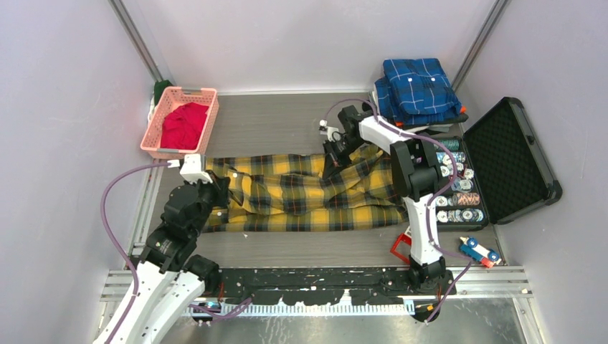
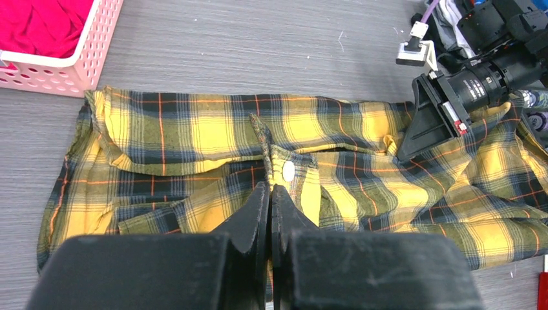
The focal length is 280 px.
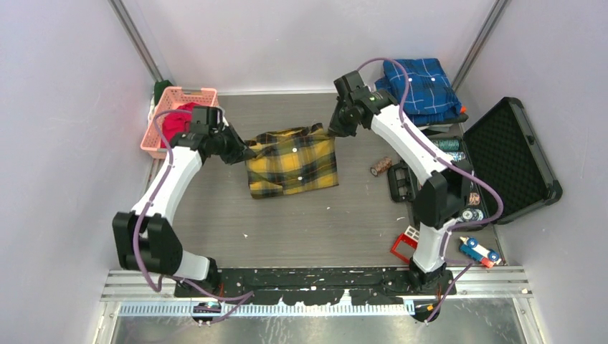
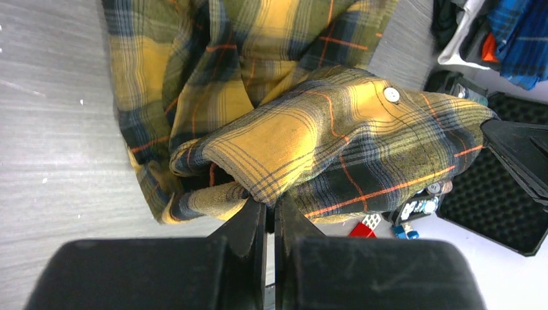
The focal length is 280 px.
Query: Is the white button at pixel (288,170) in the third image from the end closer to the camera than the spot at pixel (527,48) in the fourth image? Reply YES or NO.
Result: YES
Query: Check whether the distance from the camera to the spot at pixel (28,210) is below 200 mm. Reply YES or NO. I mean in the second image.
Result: NO
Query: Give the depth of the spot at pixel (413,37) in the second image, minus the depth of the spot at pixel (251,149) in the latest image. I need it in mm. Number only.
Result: 266
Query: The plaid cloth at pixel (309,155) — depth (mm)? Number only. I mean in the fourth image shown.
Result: 137
